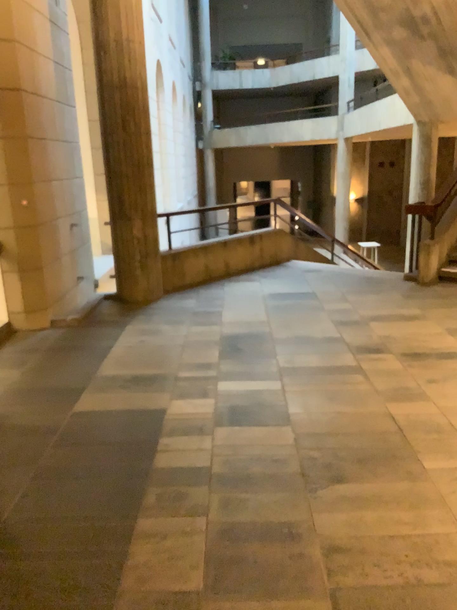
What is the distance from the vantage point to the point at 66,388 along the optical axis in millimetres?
3551

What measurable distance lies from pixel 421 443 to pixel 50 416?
7.11ft

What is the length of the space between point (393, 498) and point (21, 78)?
4.42 metres

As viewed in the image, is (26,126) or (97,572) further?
(26,126)

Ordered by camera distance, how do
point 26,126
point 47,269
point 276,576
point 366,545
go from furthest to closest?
point 47,269, point 26,126, point 366,545, point 276,576

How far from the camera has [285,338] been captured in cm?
438

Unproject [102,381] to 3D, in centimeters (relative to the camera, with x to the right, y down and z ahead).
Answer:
(-89, 59, 365)

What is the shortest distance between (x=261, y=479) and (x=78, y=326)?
286 centimetres

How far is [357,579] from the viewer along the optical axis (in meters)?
1.88

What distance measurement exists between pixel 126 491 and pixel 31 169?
11.0 feet

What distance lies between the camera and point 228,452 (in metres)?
2.71

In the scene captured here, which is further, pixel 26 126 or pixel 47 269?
pixel 47 269

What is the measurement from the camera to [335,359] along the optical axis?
12.8 feet

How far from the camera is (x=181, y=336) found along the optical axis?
177 inches

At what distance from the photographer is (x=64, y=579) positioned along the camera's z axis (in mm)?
1921

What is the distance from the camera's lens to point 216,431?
293 centimetres

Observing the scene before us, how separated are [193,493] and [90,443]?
2.48 ft

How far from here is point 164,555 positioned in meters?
2.01

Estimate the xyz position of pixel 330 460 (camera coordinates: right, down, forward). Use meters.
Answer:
(0.53, 0.83, 2.62)

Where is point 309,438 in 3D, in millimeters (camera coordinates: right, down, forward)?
(453, 774, 2826)

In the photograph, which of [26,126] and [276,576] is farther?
[26,126]

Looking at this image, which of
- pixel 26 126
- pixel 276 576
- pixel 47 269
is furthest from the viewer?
pixel 47 269

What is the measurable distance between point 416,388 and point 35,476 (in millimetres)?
2370
